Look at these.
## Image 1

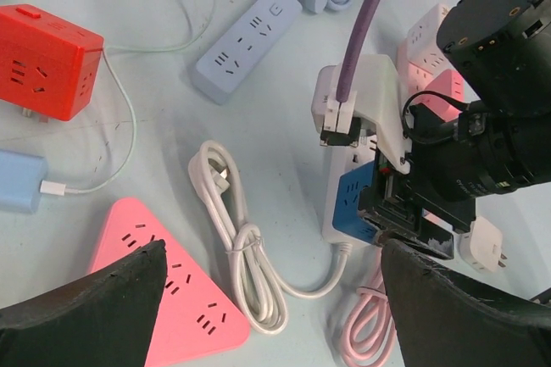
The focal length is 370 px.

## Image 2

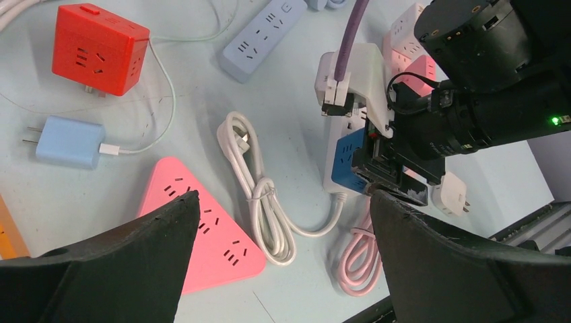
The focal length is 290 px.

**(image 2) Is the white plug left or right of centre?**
right

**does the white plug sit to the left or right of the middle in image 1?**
right

